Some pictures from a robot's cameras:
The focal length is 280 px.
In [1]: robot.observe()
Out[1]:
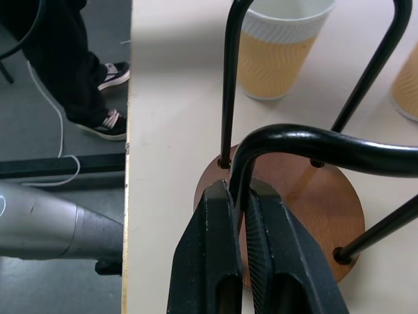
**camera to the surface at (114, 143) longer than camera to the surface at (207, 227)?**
Yes.

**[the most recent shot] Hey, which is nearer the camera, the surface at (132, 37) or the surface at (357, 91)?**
The surface at (357, 91).

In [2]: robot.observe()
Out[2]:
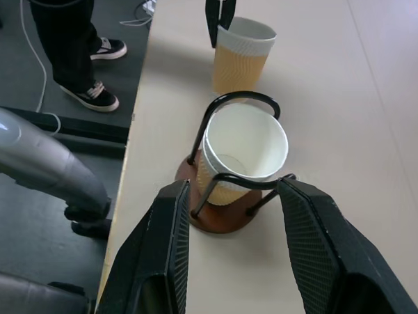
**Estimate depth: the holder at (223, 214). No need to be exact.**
~31cm.

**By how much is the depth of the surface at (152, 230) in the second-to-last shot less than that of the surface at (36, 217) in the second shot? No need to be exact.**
75cm.

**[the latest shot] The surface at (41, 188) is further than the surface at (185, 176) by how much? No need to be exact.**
~16cm.

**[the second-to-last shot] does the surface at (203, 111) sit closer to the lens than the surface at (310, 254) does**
No.

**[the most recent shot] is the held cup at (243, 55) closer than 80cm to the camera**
Yes.

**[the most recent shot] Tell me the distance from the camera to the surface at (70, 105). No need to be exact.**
~118cm.

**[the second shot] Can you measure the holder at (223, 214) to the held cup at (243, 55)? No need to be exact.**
~18cm.

